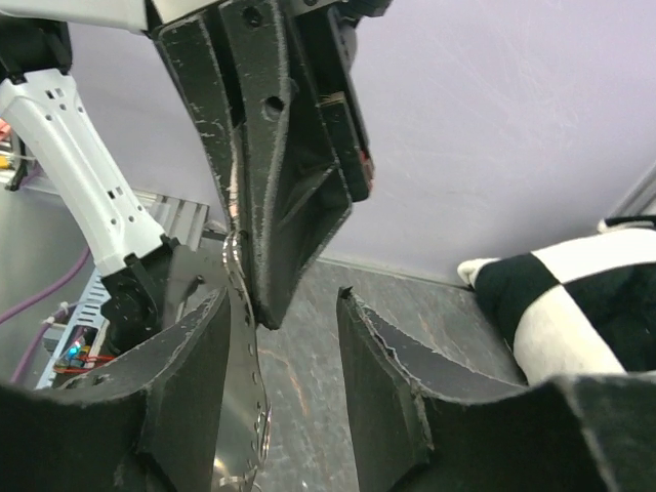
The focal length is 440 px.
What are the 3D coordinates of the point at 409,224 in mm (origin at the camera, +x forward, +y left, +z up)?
(830, -147, 38)

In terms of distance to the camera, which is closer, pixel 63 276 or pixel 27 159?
pixel 63 276

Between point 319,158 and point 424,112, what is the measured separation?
1.790 feet

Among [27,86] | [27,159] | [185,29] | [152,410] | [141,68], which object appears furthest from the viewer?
[27,159]

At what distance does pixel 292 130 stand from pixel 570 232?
82.4 centimetres

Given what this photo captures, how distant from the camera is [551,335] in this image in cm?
60.3

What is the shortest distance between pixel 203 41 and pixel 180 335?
11.9 centimetres

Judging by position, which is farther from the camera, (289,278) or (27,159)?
(27,159)

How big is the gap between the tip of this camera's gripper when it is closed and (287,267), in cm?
2.4

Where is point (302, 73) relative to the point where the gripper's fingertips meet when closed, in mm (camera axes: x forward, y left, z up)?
(27, -5, 86)

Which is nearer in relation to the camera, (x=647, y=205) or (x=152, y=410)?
(x=152, y=410)

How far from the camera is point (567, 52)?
0.654m

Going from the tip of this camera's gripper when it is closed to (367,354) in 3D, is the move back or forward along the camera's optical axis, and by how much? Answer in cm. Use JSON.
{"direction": "back", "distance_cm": 4.1}

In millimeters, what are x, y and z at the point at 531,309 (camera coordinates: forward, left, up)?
(644, -282, -88)

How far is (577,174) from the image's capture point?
0.787m

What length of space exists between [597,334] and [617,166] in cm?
36.3

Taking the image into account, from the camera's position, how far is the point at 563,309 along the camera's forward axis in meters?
0.604

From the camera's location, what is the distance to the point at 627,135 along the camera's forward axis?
747 millimetres

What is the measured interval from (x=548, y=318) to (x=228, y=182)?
1.866ft

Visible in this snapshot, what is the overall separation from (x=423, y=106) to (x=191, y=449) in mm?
666

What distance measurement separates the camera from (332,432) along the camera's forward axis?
51.8 cm

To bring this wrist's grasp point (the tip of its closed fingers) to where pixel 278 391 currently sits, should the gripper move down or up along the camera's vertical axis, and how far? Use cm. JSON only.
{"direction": "down", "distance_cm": 15.9}

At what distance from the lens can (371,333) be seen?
0.345ft

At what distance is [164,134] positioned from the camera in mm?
683

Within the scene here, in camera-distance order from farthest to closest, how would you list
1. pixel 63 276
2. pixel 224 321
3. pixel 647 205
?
1. pixel 647 205
2. pixel 63 276
3. pixel 224 321

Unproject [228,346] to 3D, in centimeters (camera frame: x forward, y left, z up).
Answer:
(15.1, 3.5, -3.5)

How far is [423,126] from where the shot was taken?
708 mm
